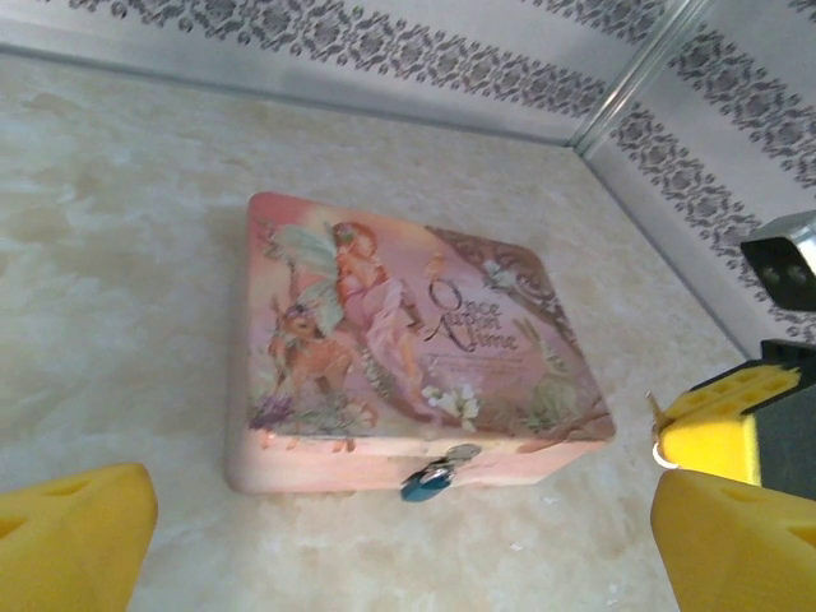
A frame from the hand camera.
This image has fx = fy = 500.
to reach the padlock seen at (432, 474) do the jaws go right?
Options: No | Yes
Yes
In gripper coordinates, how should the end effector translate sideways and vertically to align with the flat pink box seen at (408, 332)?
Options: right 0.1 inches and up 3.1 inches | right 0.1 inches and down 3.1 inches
right 0.1 inches and down 3.1 inches
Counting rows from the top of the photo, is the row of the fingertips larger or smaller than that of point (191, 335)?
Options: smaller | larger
larger
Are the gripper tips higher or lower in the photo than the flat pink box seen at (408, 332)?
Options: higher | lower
lower
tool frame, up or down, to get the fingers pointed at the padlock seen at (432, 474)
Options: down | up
down
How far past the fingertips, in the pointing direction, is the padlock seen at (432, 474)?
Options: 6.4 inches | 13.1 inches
6.4 inches
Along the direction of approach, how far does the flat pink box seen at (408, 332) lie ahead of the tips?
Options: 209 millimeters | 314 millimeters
209 millimeters
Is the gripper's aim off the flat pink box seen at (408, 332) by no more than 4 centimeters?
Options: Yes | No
No
